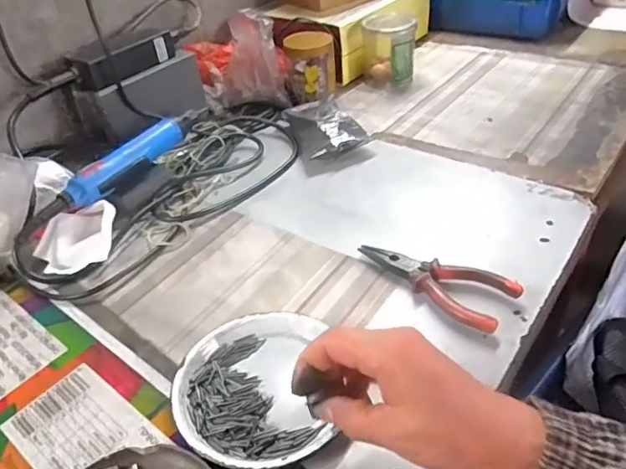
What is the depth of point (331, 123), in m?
0.670
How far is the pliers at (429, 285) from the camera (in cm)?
45.8
